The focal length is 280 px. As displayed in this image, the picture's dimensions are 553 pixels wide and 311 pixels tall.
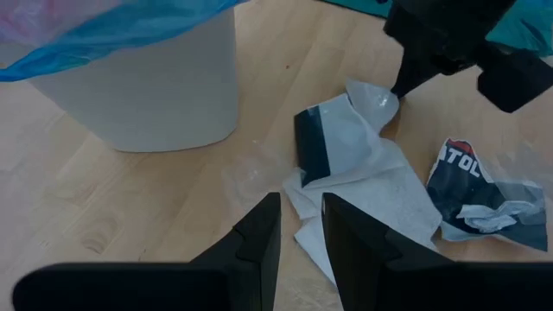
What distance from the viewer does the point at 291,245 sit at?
244mm

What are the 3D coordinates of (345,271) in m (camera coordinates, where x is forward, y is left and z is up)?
(0.082, -0.020, -0.033)

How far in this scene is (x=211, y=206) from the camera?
0.259m

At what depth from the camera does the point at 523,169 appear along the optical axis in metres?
0.283

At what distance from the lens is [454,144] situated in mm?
271

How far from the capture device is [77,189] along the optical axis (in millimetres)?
264

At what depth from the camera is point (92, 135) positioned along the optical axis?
291 mm

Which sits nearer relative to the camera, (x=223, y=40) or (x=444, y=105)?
(x=223, y=40)

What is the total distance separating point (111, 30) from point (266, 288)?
0.347 ft

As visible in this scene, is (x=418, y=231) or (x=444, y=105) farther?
(x=444, y=105)

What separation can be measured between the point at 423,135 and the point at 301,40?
19.0 cm

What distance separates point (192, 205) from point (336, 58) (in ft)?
0.800

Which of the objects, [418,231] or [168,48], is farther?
[418,231]

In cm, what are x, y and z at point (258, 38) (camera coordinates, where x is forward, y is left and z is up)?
(36.2, 2.6, 15.5)

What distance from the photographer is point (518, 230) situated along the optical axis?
23.7cm

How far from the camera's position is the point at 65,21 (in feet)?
0.325

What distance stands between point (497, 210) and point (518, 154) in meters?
0.095
